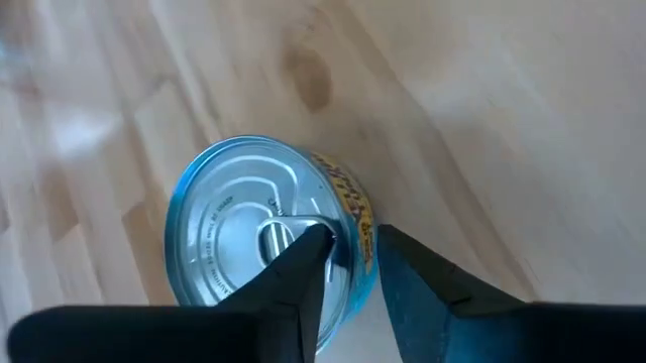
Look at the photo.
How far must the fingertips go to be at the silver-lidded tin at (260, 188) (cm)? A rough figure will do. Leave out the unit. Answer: 4
